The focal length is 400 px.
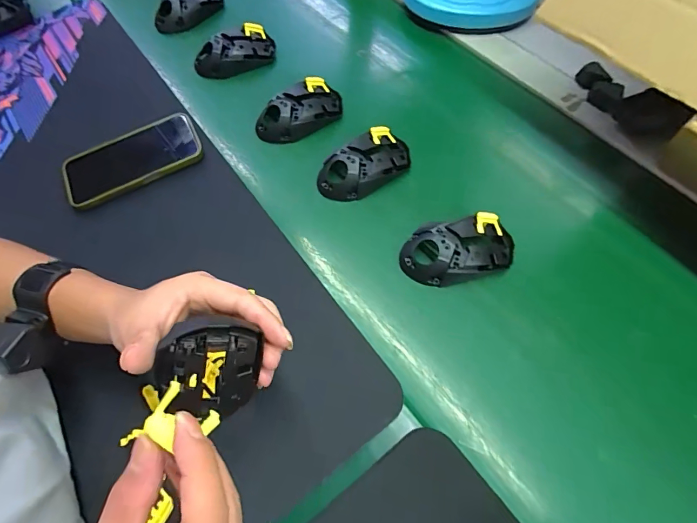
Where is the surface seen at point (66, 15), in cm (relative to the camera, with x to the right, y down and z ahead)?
(-44.7, -38.8, 58.8)

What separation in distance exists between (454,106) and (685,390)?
0.404 m

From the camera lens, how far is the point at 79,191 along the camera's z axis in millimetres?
446

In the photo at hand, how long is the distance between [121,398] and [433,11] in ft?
2.045

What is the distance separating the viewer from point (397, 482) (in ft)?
1.106

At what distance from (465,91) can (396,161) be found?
0.170m

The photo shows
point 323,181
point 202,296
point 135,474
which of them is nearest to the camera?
point 135,474

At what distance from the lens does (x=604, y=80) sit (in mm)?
526

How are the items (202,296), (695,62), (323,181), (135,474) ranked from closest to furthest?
(135,474)
(202,296)
(695,62)
(323,181)

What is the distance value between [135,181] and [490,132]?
465mm

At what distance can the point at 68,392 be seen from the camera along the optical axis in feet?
1.193

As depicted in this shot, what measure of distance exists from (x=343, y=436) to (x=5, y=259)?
334 mm

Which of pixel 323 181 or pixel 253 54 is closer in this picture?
pixel 323 181

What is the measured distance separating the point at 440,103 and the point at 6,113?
607mm

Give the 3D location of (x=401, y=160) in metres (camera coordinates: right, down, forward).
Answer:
(0.062, -0.121, 0.478)

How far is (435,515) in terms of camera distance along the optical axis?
1.051ft

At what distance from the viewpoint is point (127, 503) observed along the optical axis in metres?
0.175

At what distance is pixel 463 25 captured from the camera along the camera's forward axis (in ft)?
1.850

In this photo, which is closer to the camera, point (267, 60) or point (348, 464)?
point (348, 464)

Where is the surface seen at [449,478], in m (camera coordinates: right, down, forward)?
(0.081, 0.177, 0.337)

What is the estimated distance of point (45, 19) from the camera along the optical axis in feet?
1.926

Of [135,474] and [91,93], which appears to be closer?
[135,474]

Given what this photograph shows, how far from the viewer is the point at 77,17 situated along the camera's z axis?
0.584 meters
